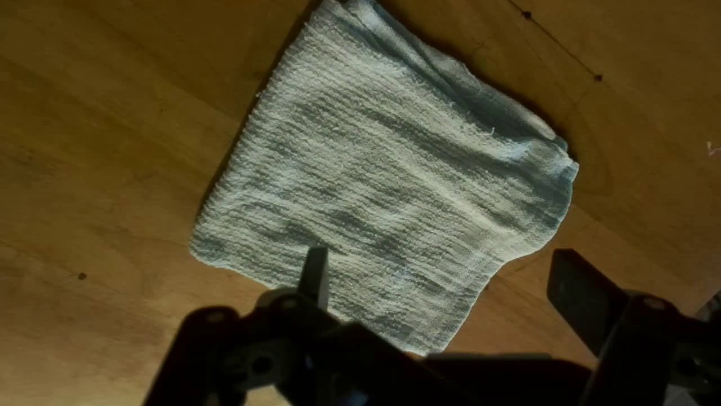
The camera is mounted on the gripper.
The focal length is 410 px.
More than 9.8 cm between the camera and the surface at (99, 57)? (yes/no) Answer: yes
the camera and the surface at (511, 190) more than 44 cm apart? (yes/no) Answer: no
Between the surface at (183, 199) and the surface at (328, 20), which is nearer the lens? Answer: Pretty sure it's the surface at (328, 20).
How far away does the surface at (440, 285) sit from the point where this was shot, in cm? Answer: It's about 31.4 cm away.
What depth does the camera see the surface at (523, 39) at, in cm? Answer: The camera is 26.4 cm from the surface at (523, 39).
